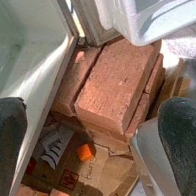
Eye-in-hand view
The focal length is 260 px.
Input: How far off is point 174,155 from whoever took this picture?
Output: 9.2 centimeters.
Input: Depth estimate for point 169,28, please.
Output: 35.0 centimeters.
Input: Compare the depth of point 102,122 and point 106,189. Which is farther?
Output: Point 106,189.
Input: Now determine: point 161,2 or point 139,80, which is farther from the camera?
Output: Point 139,80.
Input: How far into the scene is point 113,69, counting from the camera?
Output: 48.8 centimeters.
